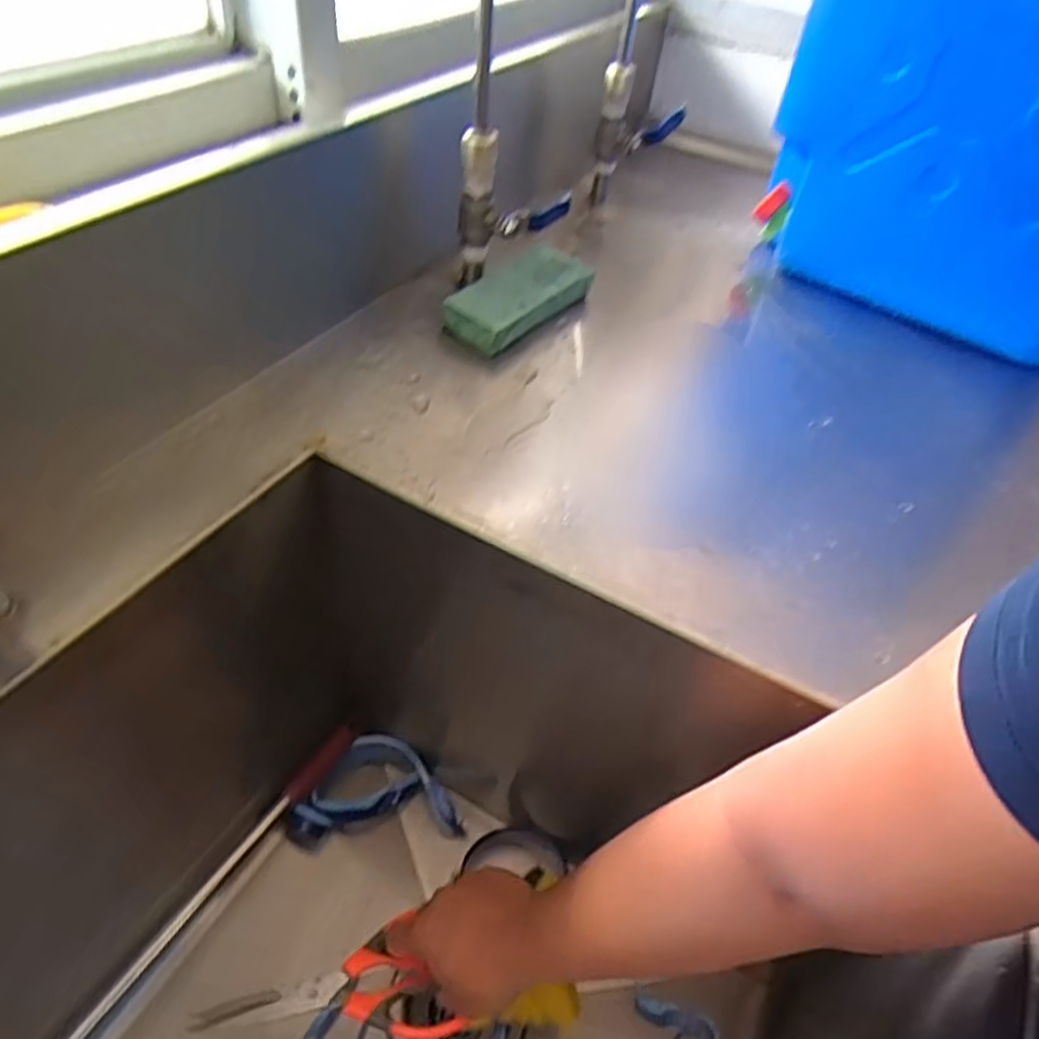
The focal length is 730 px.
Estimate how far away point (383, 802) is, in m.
0.677
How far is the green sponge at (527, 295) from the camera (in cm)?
62.9
